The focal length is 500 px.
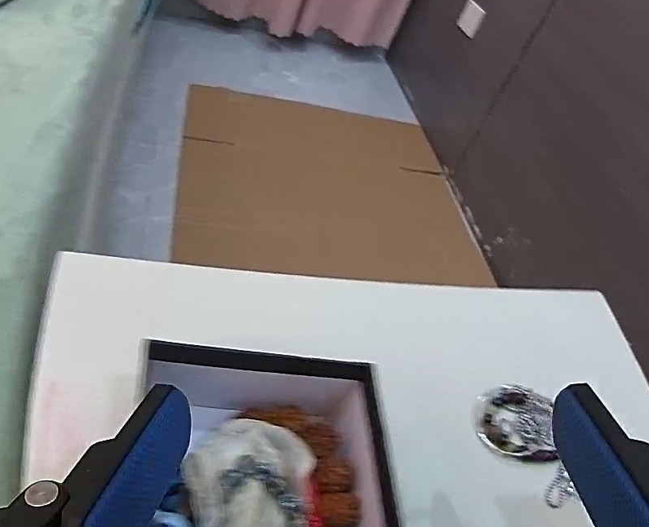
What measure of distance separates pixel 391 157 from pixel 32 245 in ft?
3.569

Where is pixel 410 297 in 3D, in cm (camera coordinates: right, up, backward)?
(5.9, -2.4, -34.5)

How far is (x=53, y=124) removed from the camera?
36.2 centimetres

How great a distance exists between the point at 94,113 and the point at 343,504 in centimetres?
42.9

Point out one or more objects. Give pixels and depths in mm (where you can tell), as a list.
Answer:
- white table [446, 328]: 338 mm
- bracelet [516, 422]
- black box [275, 487]: 204 mm

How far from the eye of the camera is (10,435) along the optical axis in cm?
21.0

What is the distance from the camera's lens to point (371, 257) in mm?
1014

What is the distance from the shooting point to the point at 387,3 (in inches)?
58.06

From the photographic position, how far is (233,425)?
22.0 cm

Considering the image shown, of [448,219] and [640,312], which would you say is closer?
[640,312]

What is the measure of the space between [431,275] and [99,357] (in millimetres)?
857

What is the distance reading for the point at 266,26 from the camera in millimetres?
1621

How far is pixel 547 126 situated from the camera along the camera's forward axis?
93.8 centimetres

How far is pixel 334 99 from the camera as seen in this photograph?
1399mm

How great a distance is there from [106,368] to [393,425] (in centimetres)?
16.2

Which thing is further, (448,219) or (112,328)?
(448,219)

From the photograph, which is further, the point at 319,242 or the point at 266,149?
the point at 266,149

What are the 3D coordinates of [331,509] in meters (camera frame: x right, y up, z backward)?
(0.002, -0.111, -0.207)
